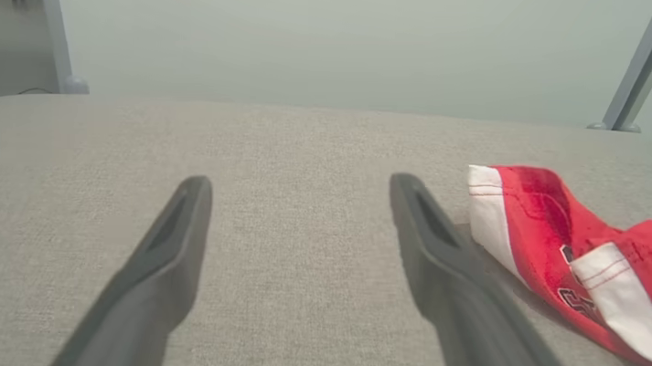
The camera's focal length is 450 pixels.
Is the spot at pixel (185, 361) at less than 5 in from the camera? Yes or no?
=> No
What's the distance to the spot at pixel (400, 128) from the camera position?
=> I'd say 18 in.
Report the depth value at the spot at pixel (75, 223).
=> The camera is 11 in from the spot at pixel (75, 223).
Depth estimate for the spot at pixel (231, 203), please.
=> I'd say 12 in.
